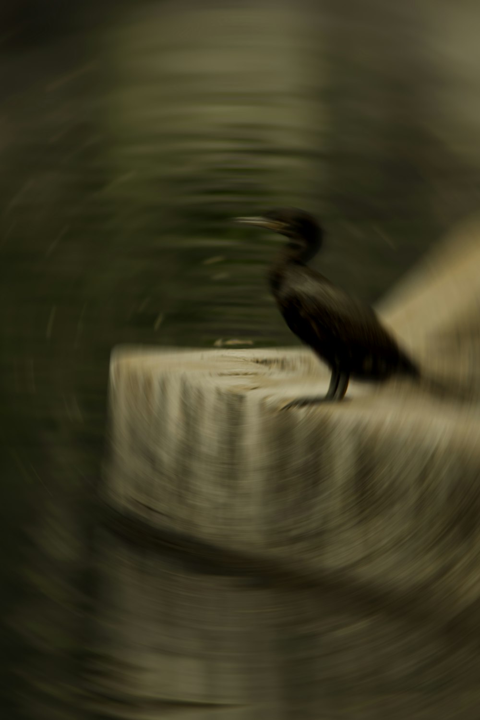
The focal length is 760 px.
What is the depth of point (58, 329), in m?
1.689
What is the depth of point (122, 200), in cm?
162.8
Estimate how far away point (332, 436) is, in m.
1.145
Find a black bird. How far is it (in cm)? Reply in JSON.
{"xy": [328, 312], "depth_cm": 116.8}
